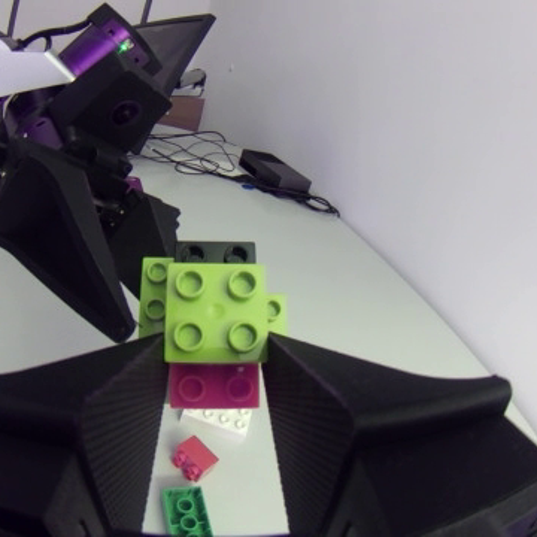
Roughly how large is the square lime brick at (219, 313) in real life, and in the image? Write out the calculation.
Actual size ≈ 3.2 cm
Opposite edges: (168, 312), (267, 314)
Size in the image = √((267 − 168)² + (314 − 312)²) = 99 px
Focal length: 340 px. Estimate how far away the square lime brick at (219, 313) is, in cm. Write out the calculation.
Depth = focal length × actual size ÷ size in the image = 340 × 3.2 ÷ 99 = 11.0 cm
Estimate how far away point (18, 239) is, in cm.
13.7
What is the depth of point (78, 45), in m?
0.191
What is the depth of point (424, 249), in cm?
66.4
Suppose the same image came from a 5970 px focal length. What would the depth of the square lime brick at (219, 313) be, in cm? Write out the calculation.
Depth = focal length × actual size ÷ size in the image = 5970 × 3.2 ÷ 99 = 193.0 cm
